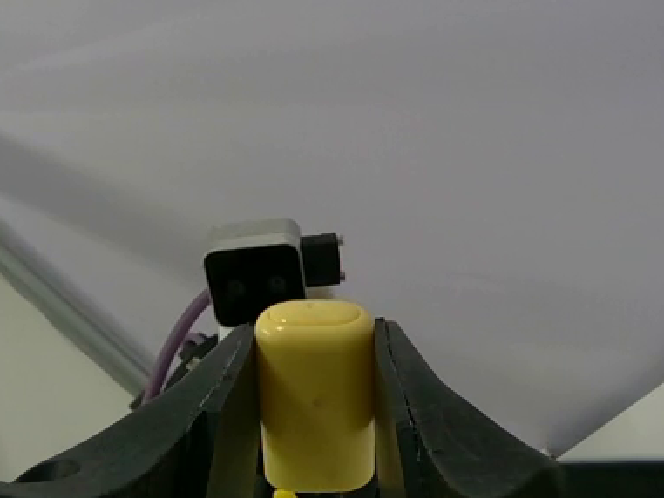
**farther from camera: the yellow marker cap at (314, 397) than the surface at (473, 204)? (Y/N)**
N.

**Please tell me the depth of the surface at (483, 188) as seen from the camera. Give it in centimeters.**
73.3 cm.

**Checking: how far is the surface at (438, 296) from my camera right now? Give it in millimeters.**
788 mm.

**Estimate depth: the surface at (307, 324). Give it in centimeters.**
12.9 cm.

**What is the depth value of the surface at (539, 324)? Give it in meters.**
0.772 m.

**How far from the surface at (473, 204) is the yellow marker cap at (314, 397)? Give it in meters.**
0.636 m.

